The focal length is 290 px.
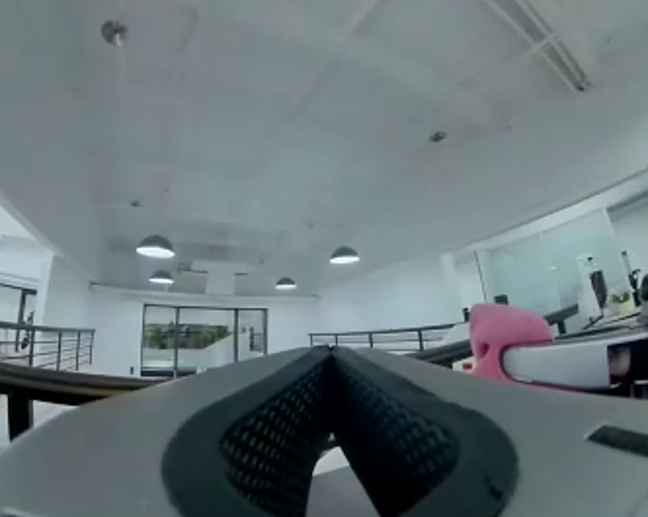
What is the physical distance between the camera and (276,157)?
12.611ft

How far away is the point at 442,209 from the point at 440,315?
6.241 feet

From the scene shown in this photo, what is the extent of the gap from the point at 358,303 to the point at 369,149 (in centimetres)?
349.8

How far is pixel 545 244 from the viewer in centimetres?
449.2

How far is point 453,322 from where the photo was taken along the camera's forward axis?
15.857 ft

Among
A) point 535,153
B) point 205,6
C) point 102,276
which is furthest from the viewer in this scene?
point 102,276

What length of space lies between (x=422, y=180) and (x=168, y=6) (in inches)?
164.17

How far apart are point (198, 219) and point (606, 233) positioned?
7.19m

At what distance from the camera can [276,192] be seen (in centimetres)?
473.7

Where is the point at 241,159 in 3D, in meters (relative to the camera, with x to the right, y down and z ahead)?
(-1.168, -1.354, 3.830)

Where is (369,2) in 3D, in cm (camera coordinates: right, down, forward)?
(37.2, -207.4, 181.5)

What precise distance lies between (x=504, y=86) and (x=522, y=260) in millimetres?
3383

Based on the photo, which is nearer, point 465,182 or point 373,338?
point 465,182

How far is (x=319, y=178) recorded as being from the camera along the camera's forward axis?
174.95 inches

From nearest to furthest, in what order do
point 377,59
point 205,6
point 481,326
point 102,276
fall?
point 481,326
point 205,6
point 377,59
point 102,276

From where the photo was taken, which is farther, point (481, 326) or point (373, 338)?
point (373, 338)

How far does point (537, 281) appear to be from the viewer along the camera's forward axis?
4627mm

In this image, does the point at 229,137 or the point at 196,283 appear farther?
the point at 196,283

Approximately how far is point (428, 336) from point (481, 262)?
1.76 m

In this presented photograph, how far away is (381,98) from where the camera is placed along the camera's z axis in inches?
115.27

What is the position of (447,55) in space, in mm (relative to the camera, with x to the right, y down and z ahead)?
(1255, -1988, 2333)

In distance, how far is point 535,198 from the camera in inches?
123.99

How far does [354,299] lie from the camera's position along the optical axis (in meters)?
6.38
